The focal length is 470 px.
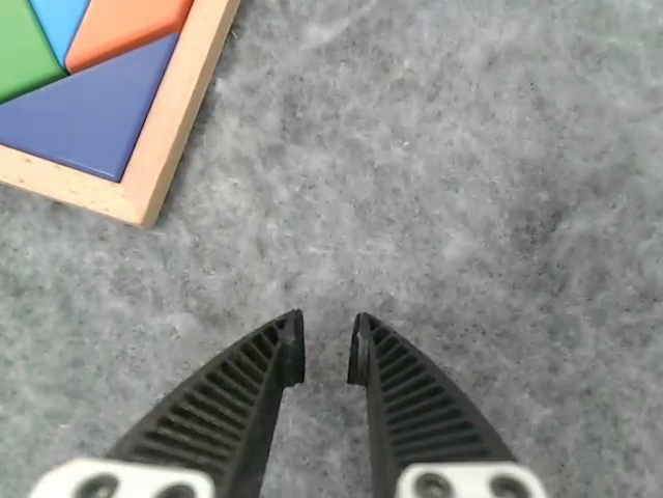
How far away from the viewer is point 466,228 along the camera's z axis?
143 millimetres

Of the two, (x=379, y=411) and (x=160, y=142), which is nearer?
(x=379, y=411)

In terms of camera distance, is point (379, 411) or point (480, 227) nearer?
point (379, 411)

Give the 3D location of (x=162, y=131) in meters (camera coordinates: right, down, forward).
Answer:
(-0.047, -0.032, 0.135)

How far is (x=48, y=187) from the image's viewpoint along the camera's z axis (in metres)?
0.13

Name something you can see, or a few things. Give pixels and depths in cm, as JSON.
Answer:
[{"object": "tray", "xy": [177, 125], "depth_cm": 13.5}]

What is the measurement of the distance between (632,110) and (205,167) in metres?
0.14

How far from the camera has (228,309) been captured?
13.7cm

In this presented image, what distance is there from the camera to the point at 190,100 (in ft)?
0.45

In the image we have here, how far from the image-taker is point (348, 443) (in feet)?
0.44

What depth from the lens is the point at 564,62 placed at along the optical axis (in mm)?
151

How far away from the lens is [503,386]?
138 millimetres

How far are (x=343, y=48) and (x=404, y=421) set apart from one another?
11.2 cm

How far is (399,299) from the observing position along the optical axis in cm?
13.9

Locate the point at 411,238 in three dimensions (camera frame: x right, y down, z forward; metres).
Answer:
(0.026, -0.002, 0.142)

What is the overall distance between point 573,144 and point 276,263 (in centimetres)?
10.0

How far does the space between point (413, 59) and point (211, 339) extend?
0.348 feet
